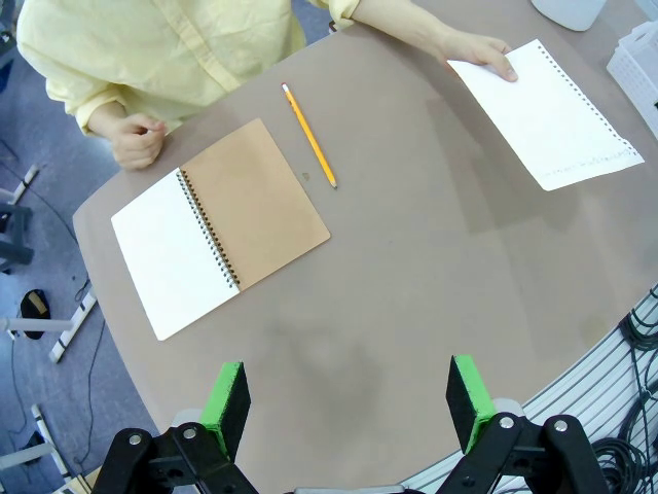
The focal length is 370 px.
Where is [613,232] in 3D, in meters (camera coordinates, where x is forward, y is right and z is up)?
(0.419, 0.406, 0.028)

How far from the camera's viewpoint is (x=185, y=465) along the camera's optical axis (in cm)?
8.5

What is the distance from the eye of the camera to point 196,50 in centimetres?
48.3

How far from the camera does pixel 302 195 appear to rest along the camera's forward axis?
0.483 m

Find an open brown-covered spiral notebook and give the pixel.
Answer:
(221,225)

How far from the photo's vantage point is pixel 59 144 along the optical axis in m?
1.645

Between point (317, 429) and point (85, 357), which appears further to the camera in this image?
point (85, 357)

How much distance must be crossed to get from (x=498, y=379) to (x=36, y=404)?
2.230 meters

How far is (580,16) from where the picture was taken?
1.397ft

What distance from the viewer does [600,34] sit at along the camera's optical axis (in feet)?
1.504

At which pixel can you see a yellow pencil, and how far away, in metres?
(311, 136), 0.488 metres

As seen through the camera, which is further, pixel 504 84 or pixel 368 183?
pixel 368 183

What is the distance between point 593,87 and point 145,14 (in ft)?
2.237

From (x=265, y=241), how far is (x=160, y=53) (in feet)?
1.075

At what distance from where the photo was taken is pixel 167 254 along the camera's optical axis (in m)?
0.495

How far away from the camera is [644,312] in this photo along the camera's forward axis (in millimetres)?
510

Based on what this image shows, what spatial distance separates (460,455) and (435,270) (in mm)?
350

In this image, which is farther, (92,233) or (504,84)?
(92,233)

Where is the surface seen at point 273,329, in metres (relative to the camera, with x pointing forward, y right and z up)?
(0.464, -0.069, -0.100)
